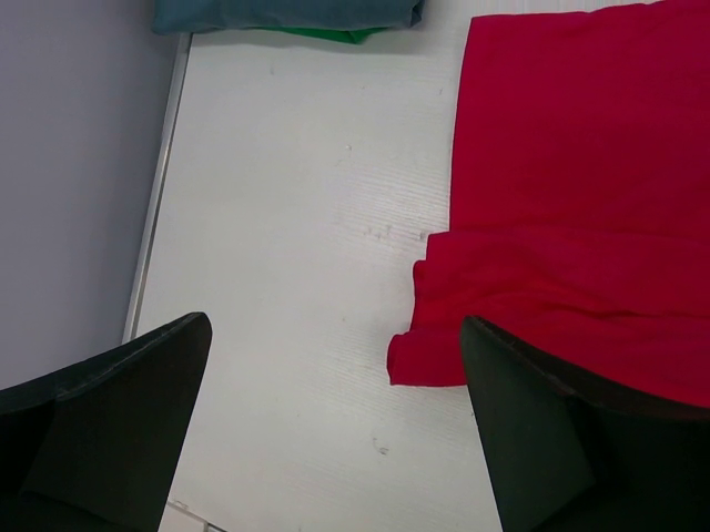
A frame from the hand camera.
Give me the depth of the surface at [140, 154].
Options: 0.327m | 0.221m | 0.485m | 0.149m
0.485m
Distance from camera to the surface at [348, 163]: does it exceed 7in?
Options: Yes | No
Yes
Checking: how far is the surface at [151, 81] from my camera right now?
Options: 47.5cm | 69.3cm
47.5cm
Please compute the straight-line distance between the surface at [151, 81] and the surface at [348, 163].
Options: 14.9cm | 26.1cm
26.1cm
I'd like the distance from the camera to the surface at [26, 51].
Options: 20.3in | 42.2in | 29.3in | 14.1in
14.1in
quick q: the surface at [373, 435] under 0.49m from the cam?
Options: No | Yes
Yes
